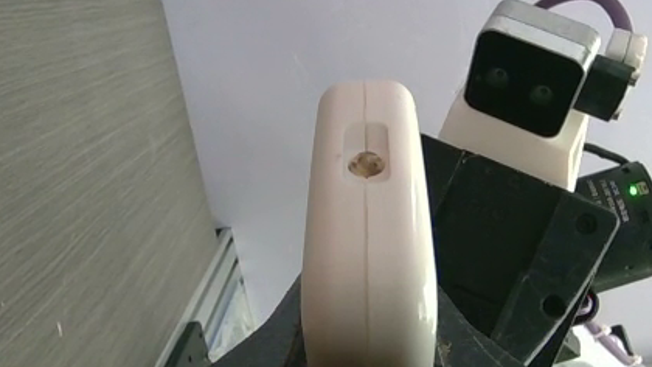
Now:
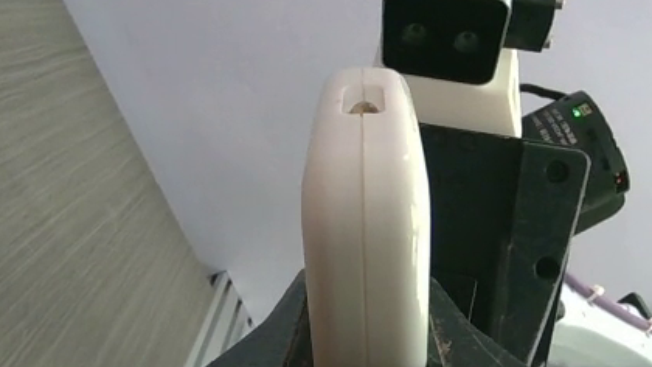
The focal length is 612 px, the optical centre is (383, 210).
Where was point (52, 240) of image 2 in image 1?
[104, 154]
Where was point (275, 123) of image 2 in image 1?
[316, 97]
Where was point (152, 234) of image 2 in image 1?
[180, 174]
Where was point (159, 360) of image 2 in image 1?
[168, 295]
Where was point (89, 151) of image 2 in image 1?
[144, 80]
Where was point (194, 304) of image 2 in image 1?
[202, 251]
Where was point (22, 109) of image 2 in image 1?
[100, 23]
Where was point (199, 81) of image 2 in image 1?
[254, 39]
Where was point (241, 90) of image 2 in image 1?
[291, 58]
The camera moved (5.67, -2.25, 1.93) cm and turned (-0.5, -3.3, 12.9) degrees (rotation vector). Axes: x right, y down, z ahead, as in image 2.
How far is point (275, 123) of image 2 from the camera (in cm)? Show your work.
In image 1: (316, 97)
Lens distortion: small
Without the rotation = (316, 97) rotated by (0.5, 3.3, -12.9) degrees = (327, 106)
Parallax in x = 327 - 275 = 52 px
Pixels from centre = 327 - 383 = -56 px
Depth = (focal length · move right - pixels from centre · move ahead) / parallax = (612 · 5.67 - (-56) · 1.93) / 52 = (3470.04 - (-108.08)) / 52 = 3578.12 / 52 = 68.8 cm
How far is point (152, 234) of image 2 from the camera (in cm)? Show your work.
In image 1: (180, 174)
Lens distortion: small
Without the rotation = (180, 174) rotated by (0.5, 3.3, -12.9) degrees = (215, 211)
Parallax in x = 215 - 152 = 63 px
Pixels from centre = 215 - 383 = -168 px
Depth = (focal length · move right - pixels from centre · move ahead) / parallax = (612 · 5.67 - (-168) · 1.93) / 63 = (3470.04 - (-324.24)) / 63 = 3794.28 / 63 = 60.2 cm
